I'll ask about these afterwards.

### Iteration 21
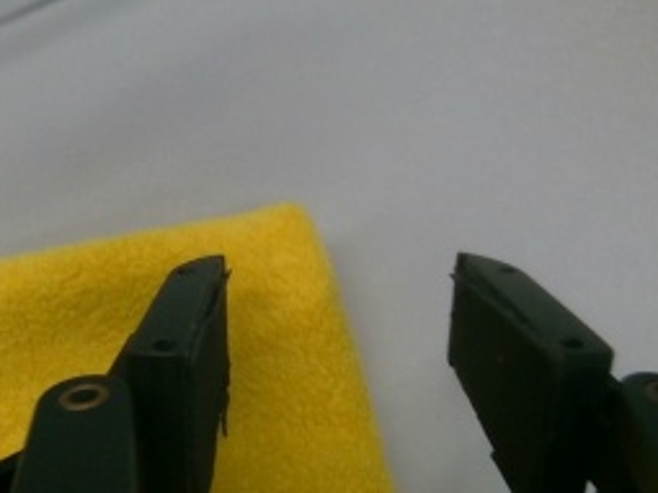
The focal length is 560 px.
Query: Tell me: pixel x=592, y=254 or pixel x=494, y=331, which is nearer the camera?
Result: pixel x=494, y=331
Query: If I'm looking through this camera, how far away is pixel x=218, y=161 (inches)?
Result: approximately 6.3 inches

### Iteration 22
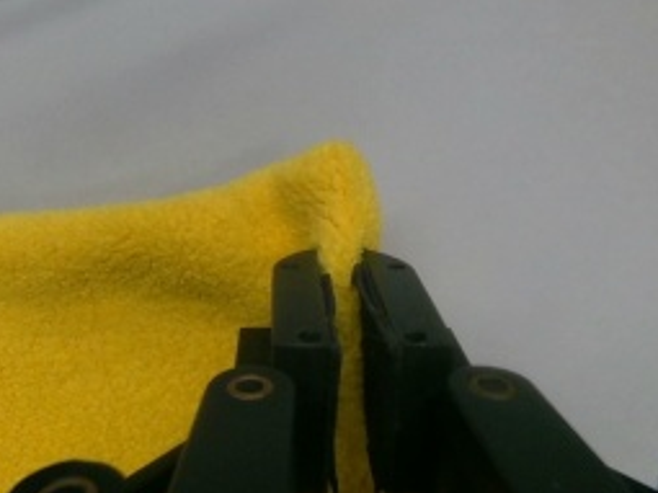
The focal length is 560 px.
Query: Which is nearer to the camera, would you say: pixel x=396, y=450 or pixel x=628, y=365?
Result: pixel x=396, y=450
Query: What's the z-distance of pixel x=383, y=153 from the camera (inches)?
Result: approximately 6.4 inches
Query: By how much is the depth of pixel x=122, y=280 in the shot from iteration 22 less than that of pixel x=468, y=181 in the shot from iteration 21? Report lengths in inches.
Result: 1.4 inches
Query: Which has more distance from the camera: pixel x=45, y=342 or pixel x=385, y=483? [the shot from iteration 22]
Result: pixel x=45, y=342
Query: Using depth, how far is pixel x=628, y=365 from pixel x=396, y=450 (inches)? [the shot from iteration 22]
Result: approximately 3.7 inches
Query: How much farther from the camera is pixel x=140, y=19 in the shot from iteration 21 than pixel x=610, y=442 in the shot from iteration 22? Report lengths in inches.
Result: 1.6 inches
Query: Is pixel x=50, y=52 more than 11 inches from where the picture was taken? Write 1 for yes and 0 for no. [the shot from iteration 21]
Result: 0
